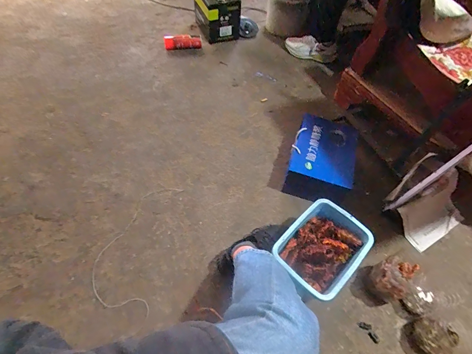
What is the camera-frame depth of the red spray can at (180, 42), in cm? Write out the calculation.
Edges: (164, 43), (201, 41)
Real size parallel to the image plane ≈ 21.7 cm
Apparent size = √((201 - 164)² + (43 - 41)²) = 37 px
Focal length ≈ 280 px
Distance from the camera = focal length × real size / apparent size = 280 × 21.7 / 37 = 164.2 cm
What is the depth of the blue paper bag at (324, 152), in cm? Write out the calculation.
Edges: (329, 119), (311, 201)
Real size parallel to the image plane ≈ 32.0 cm
Apparent size = √((329 - 311)² + (201 - 119)²) = 84 px
Distance from the camera = focal length × real size / apparent size = 280 × 32.0 / 84 = 106.7 cm
